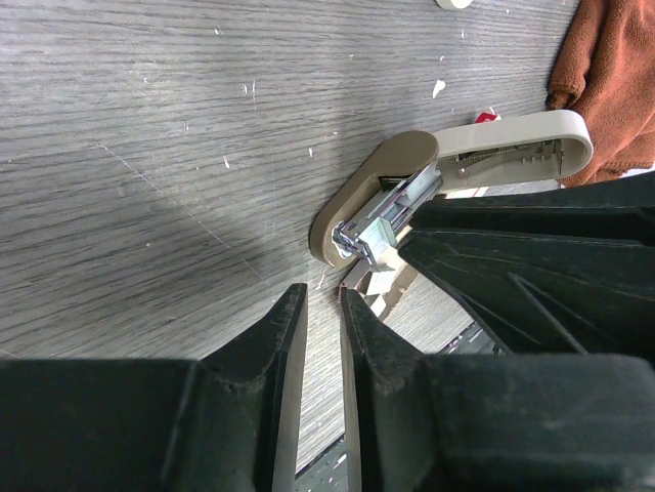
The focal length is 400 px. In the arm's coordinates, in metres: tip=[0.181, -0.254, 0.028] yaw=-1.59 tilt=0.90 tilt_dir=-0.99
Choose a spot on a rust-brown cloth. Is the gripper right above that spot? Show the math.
Rust-brown cloth: at (604, 71)
Going straight down, the gripper lands at: (291, 278)
Error right in the picture ≈ 0.251 m
Error up in the picture ≈ 0.077 m
Picture right, in the arm's axes = (cos(yaw), sin(yaw)) = (cos(-1.59), sin(-1.59)) = (-0.019, -1.000)
Picture up, in the arm's axes = (-sin(yaw), cos(yaw)) = (1.000, -0.019)
Move = error right × picture right + error up × picture up = 0.251 × (-0.019, -1.000) + 0.077 × (1.000, -0.019) = (0.072, -0.252) m
Target = tip + move = (0.181, -0.254) + (0.072, -0.252) = (0.253, -0.506) m
Distance to move = √(0.072² + (-0.252)²) = 0.262 m
Lined up (within 0.02 m)? 0.262 ≥ 0.02, so no
